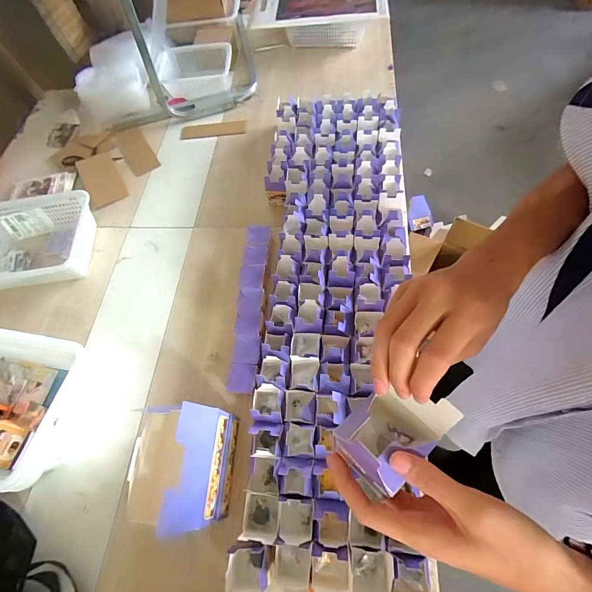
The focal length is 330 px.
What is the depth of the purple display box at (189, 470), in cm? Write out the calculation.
Endpoints: (183, 401), (183, 535)
Actual size ≈ 23.3 cm
Size in the image = 535 - 401 = 134 px
Distance from the camera = focal length · actual size / size in the image = 330 · 23.3 / 134 = 57.4 cm
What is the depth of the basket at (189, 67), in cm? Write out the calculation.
Endpoints: (155, 68), (230, 68)
Actual size ≈ 27.8 cm
Size in the image = 230 - 155 = 75 px
Distance from the camera = focal length · actual size / size in the image = 330 · 27.8 / 75 = 122.3 cm
